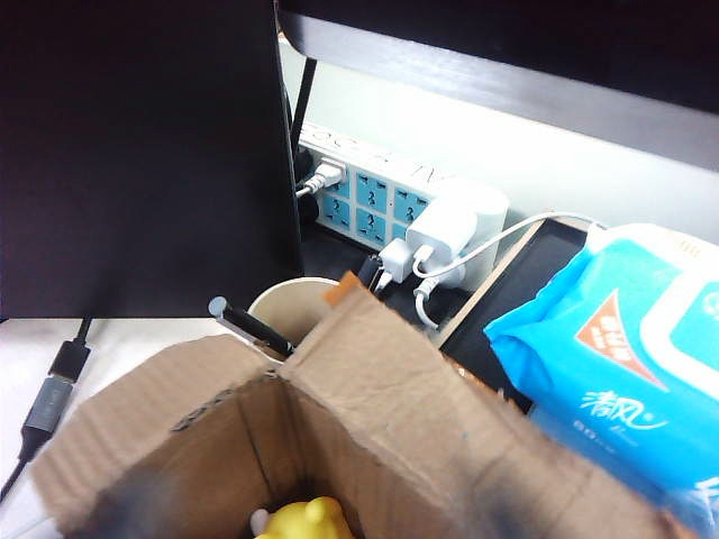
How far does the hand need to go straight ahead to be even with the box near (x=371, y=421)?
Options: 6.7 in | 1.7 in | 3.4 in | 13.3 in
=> 3.4 in
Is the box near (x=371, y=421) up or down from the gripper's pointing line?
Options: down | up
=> down
